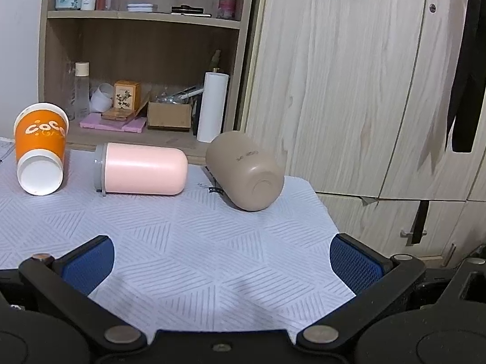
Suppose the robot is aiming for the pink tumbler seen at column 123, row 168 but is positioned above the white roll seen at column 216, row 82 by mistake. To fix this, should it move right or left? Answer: Left
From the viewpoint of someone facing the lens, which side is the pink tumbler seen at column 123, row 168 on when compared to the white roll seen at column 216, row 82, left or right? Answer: Right
